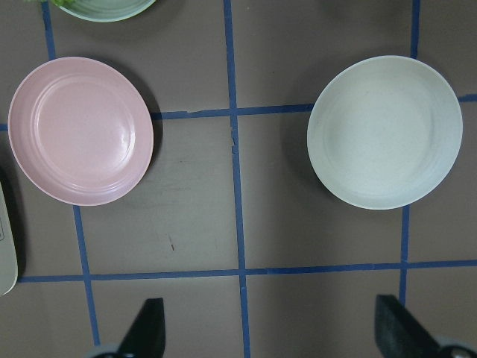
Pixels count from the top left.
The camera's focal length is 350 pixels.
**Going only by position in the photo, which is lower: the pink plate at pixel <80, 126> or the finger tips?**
the finger tips

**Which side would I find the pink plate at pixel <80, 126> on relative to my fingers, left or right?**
left

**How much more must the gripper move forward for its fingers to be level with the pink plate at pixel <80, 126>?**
33.2 cm

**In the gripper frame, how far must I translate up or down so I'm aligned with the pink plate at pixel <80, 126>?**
up by 9.6 cm

